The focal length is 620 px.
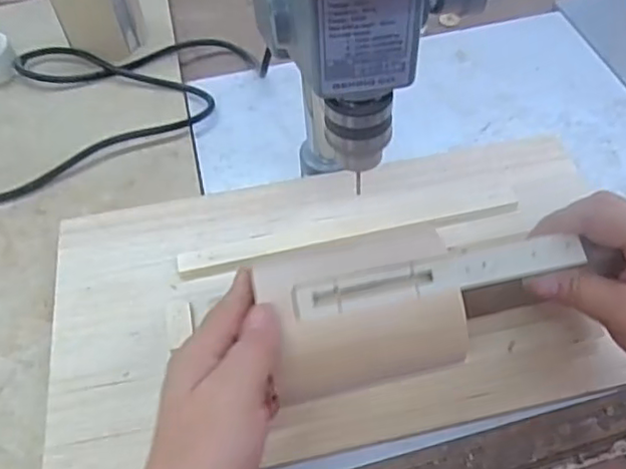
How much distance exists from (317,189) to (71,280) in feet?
0.603

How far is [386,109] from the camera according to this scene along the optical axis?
29.3 cm

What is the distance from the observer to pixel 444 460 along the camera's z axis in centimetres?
39.3

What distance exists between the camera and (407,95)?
0.570 meters

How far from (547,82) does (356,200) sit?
25.2 centimetres

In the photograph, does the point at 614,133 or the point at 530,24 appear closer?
the point at 614,133

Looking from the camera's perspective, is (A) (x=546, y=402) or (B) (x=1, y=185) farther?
(B) (x=1, y=185)

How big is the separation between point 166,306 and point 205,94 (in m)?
0.246

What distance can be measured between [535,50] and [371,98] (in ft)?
1.302

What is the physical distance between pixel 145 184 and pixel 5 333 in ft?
0.506

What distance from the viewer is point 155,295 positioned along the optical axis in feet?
1.393

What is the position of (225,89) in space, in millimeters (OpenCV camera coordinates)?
(-82, -136, 591)

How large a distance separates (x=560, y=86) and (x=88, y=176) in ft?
1.411

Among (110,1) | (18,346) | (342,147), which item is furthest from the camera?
(110,1)

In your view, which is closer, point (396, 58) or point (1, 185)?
point (396, 58)

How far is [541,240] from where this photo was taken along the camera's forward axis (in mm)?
317

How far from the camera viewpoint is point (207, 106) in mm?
582

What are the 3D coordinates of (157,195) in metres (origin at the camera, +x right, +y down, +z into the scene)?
(-0.126, -0.031, 0.516)

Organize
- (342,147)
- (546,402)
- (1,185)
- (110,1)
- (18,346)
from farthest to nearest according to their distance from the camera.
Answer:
(110,1), (1,185), (18,346), (546,402), (342,147)

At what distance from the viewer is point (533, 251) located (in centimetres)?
31.5

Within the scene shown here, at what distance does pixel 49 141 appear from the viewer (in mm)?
560

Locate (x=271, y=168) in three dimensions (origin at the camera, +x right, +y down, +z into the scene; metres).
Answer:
(-0.035, -0.056, 0.535)

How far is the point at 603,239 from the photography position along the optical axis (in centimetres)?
30.6
